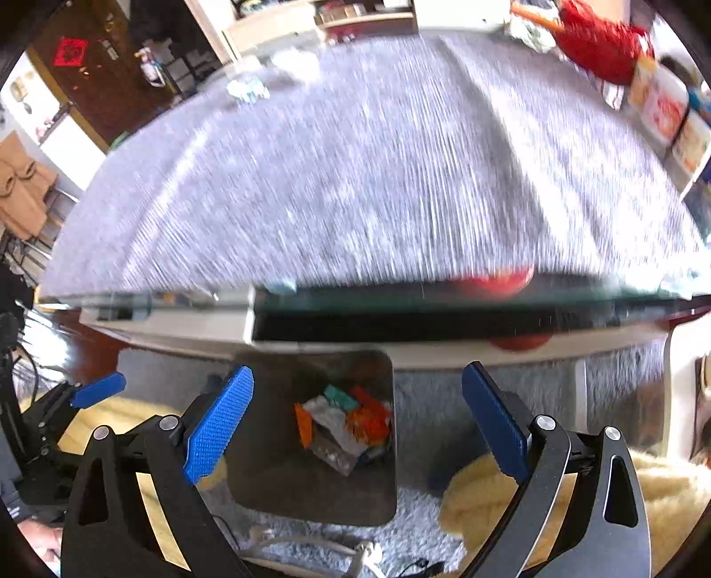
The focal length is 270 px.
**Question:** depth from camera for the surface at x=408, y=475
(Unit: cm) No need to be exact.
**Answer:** It's 40 centimeters away.

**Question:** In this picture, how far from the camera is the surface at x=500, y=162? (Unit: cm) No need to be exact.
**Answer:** Looks like 14 centimeters.

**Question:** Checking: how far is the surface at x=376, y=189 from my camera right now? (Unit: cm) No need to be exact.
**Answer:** About 15 centimeters from the camera.

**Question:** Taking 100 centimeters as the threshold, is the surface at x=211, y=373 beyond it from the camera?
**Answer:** No

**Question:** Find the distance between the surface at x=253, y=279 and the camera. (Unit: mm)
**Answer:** Close to 142 millimeters.

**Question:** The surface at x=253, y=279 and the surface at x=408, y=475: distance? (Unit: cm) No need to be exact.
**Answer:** 44 centimeters or so.

